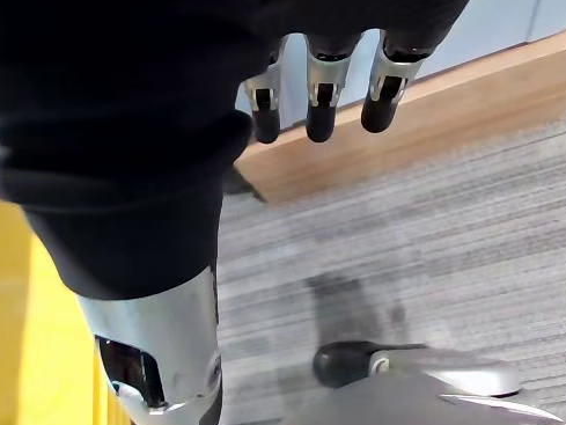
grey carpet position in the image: 462,237
